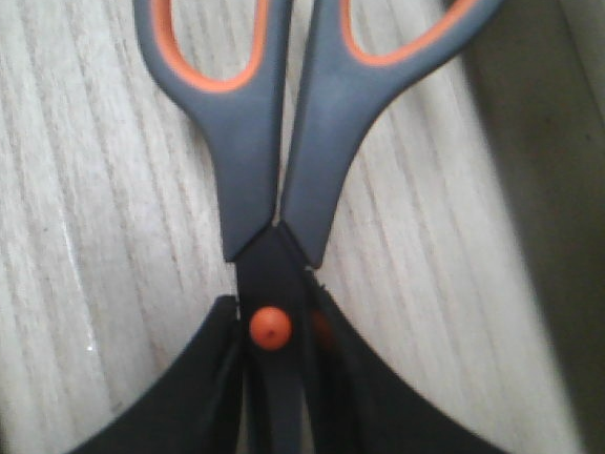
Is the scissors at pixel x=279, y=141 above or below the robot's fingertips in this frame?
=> Above.
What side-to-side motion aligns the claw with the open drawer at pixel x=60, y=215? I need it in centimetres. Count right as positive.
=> -6.1
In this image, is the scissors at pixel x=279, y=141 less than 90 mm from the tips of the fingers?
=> Yes.
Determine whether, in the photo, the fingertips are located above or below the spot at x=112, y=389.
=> Above.
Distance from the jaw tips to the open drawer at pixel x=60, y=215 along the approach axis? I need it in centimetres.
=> 3.7
